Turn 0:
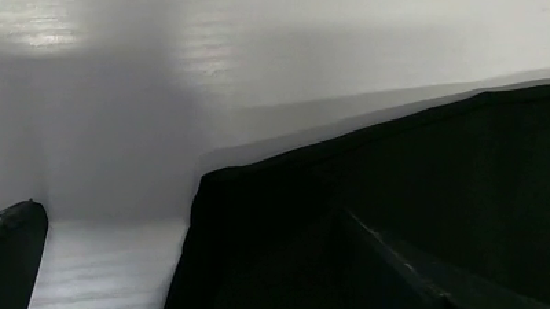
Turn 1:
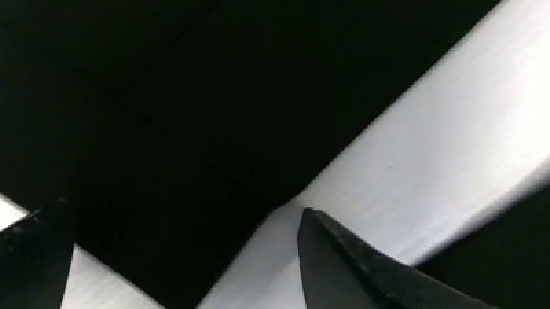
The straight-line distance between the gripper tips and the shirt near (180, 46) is 4.7 cm.
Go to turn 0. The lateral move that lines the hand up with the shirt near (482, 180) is 9.3 cm right.
